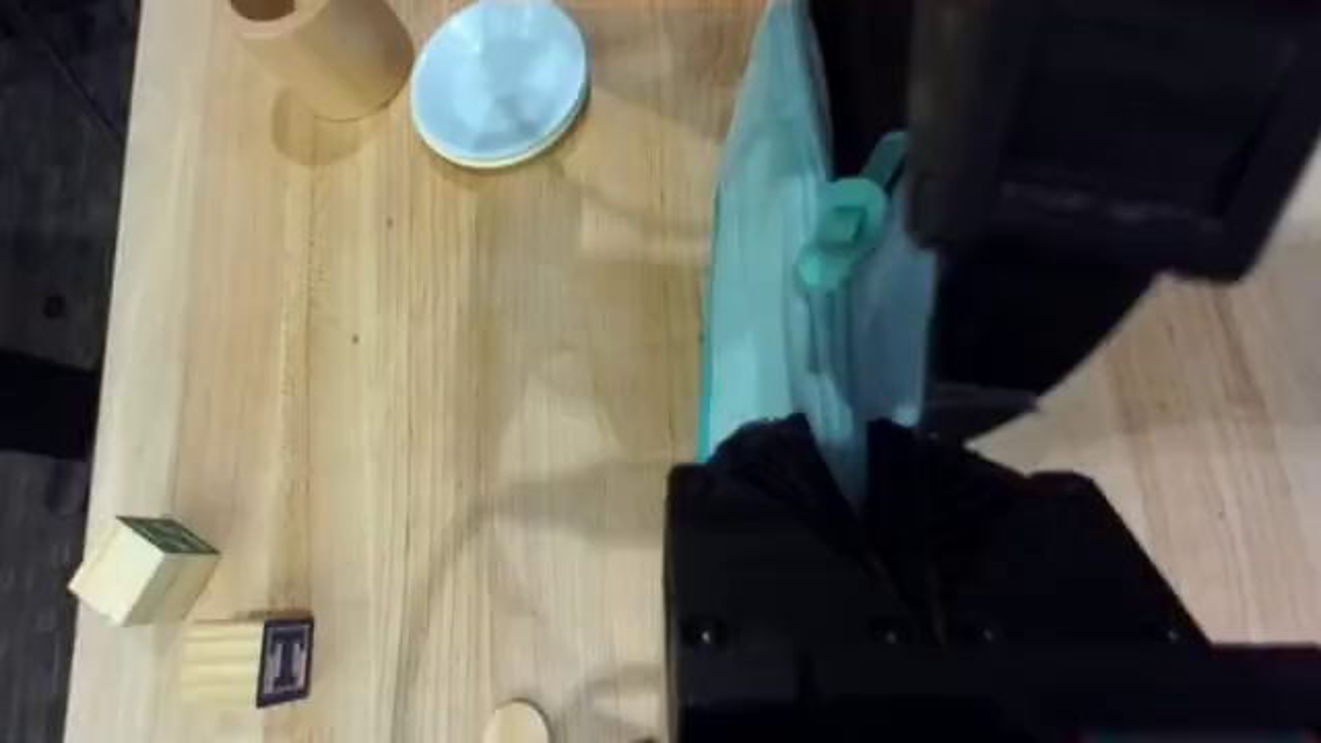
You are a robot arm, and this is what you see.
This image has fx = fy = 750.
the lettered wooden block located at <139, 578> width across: 4.0 centimeters
